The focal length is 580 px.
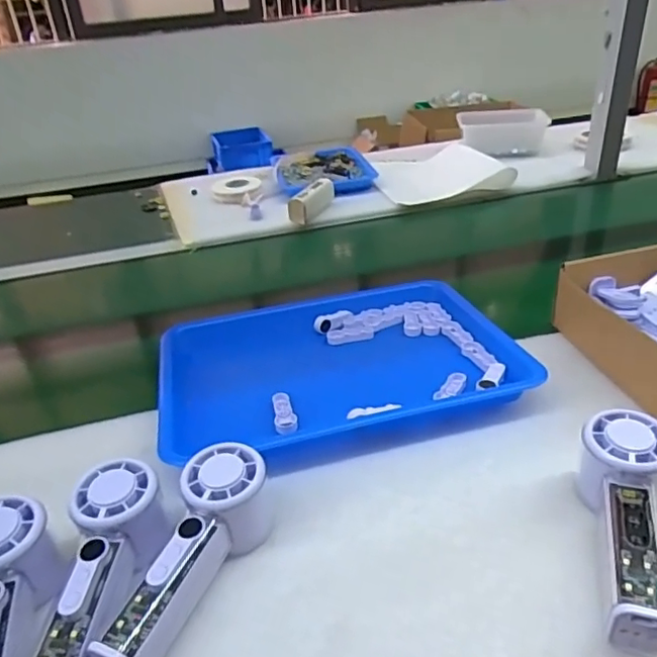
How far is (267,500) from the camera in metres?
0.437

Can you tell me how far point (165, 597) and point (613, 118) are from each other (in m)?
0.995

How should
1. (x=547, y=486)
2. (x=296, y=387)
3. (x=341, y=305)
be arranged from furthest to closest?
(x=341, y=305), (x=296, y=387), (x=547, y=486)

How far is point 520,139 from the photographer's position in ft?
3.703

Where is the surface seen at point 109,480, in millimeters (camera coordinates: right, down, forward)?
(-149, 104, 398)

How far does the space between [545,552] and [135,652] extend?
264 millimetres

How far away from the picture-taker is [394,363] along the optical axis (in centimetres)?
61.0

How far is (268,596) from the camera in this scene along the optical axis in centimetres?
37.7

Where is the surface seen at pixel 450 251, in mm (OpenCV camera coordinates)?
(236, -150, 1132)

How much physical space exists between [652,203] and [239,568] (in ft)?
3.309

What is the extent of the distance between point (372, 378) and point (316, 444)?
0.143 meters

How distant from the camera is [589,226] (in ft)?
3.565

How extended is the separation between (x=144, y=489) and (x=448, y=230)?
0.793 m

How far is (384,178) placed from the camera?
1.034 metres

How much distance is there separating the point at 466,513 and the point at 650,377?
0.846 feet

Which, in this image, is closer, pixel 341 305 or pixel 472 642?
pixel 472 642

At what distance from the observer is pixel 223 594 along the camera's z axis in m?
0.378

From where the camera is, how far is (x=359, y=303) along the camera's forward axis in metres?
0.685

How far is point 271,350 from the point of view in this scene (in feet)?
2.059

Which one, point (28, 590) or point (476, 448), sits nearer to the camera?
point (28, 590)

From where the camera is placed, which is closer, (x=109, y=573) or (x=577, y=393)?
(x=109, y=573)

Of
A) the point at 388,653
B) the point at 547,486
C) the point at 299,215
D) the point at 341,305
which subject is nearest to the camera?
the point at 388,653

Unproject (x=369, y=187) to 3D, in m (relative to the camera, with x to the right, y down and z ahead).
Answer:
(0.073, -0.250, 1.036)
